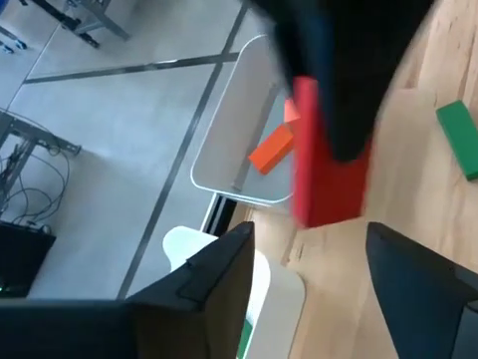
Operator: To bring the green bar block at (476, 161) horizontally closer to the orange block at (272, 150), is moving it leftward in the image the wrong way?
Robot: no
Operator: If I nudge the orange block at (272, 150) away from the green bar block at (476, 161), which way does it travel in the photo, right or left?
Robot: left
